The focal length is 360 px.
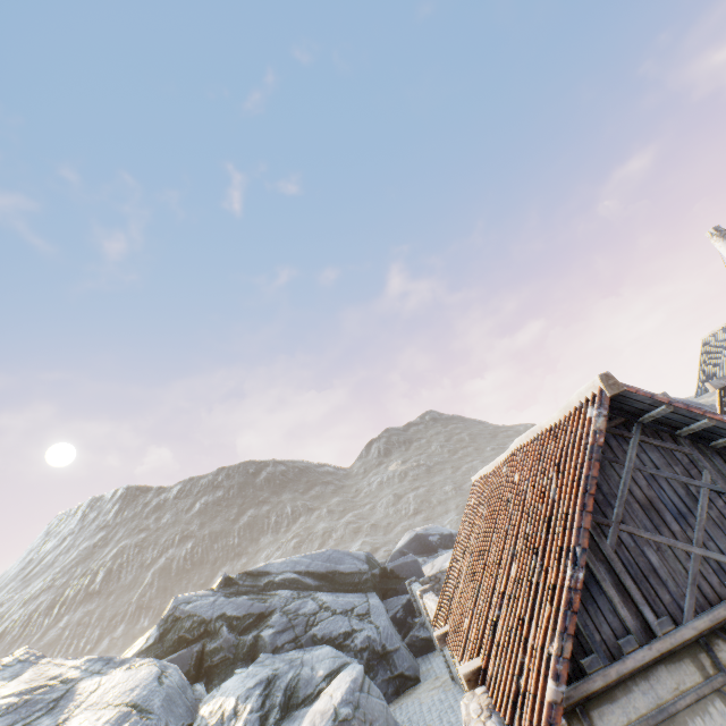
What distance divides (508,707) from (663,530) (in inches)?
117

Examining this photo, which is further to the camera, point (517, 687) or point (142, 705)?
point (142, 705)

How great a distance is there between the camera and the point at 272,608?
18.5 meters

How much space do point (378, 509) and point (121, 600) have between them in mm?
52086

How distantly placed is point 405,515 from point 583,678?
69.6 m

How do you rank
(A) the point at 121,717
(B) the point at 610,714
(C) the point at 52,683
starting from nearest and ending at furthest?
(B) the point at 610,714, (A) the point at 121,717, (C) the point at 52,683

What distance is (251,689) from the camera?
476 inches

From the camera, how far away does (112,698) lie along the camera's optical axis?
36.8 ft

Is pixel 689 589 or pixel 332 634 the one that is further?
pixel 332 634

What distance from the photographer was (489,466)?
400 inches

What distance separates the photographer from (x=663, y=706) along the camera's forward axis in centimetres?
420

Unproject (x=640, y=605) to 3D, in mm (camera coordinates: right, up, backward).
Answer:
(3373, -2945, -4414)

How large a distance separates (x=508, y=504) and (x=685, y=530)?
2836 mm

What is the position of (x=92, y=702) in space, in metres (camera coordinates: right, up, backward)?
(-8.30, -10.43, -11.14)

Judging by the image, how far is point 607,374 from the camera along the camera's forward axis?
5.12m

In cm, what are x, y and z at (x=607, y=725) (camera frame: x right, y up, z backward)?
(279, -414, -415)

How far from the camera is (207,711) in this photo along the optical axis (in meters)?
12.0

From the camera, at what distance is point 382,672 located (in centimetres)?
1547

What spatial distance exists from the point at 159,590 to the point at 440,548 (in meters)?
67.7

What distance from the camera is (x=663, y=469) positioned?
517cm

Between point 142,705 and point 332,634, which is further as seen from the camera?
point 332,634

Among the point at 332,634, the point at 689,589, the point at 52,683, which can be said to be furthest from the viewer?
the point at 332,634

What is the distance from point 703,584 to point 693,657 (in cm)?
85
